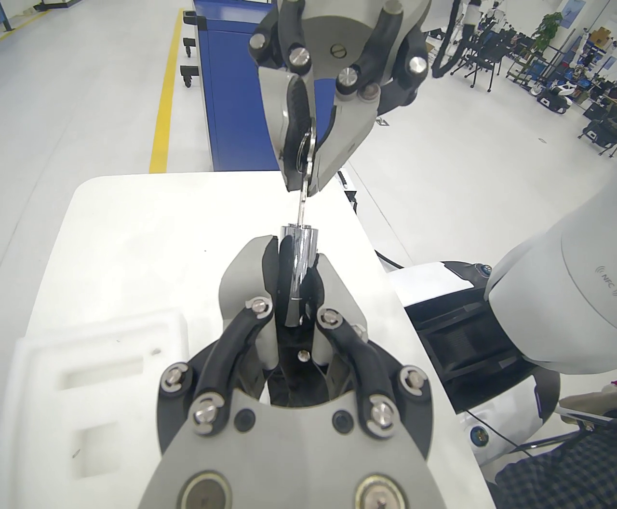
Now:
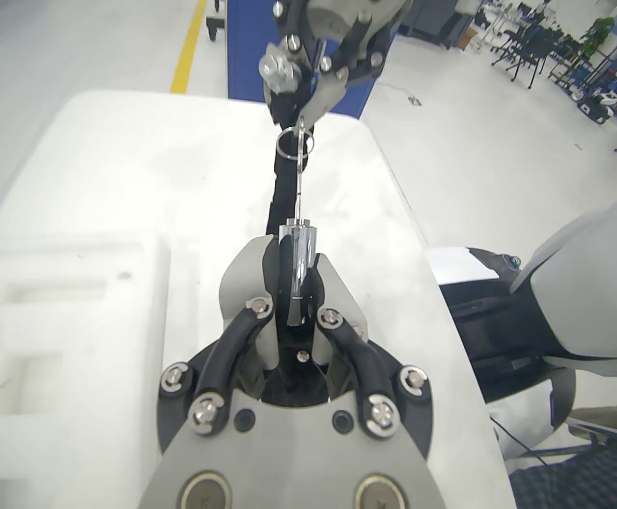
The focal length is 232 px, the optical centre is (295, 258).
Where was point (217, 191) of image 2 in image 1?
[217, 260]
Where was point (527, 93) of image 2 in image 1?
[487, 96]
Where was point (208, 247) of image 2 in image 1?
[216, 312]
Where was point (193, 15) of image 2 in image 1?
[166, 63]
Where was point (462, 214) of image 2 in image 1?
[439, 223]
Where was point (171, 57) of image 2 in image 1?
[151, 107]
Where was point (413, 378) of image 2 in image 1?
on the gripper
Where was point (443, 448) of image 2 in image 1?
hidden
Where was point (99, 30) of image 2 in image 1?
[78, 86]
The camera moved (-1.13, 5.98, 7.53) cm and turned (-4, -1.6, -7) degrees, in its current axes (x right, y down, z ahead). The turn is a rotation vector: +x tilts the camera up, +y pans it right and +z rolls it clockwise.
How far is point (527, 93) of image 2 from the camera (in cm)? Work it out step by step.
Match in image 1: (487, 96)
Lens distortion: too large to triangulate
Estimated depth ~ 340.8 cm
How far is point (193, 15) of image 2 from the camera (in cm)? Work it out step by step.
Match in image 1: (166, 63)
Lens distortion: too large to triangulate
Estimated depth ~ 212.2 cm
